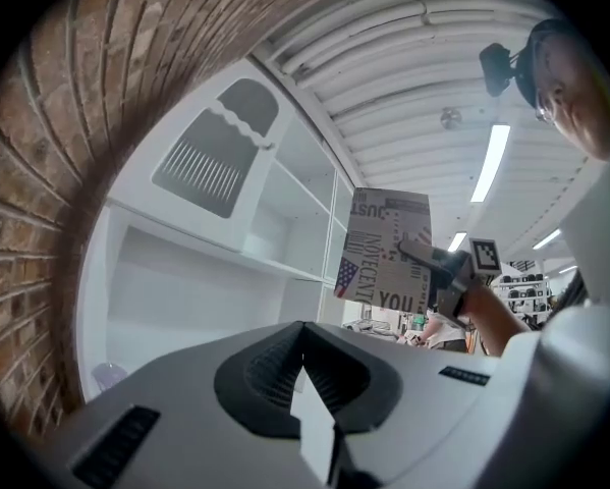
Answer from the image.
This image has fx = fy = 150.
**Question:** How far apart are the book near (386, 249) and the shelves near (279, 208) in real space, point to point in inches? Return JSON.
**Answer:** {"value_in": 22.9}

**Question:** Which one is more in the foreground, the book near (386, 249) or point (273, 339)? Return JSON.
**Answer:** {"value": "point (273, 339)"}

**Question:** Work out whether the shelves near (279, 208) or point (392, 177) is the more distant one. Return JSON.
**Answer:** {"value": "point (392, 177)"}

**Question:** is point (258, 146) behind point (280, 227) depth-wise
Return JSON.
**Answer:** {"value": false}

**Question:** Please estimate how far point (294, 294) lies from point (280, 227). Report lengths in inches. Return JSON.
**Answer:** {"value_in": 13.9}

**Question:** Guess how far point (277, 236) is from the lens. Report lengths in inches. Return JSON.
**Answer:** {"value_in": 30.9}

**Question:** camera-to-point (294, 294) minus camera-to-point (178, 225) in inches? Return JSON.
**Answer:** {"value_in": 18.5}

